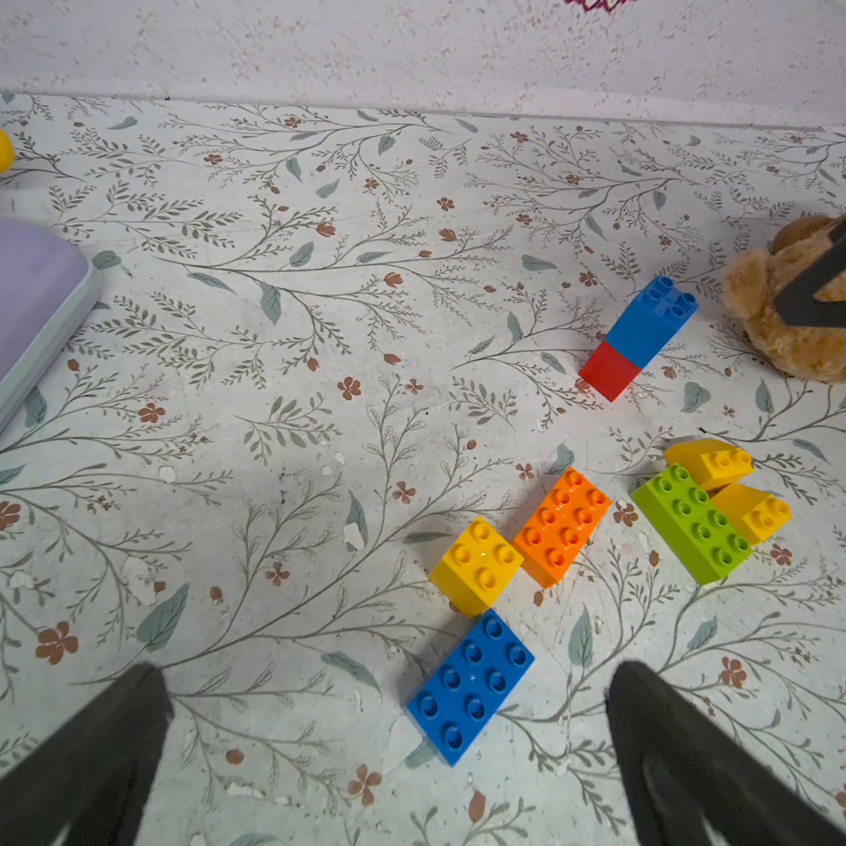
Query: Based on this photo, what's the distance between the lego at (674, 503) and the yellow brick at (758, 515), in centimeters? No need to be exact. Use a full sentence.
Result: As the crow flies, the lego at (674, 503) to the yellow brick at (758, 515) is 5 cm.
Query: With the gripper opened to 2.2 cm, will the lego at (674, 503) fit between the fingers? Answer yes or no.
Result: no
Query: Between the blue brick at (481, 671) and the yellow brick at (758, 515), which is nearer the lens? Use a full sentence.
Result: Between the yellow brick at (758, 515) and the blue brick at (481, 671), the one that comes first in depth is the blue brick.
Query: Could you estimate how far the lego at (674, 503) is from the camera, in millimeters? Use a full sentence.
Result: Looking through the camera, the lego at (674, 503) is about 287 mm away.
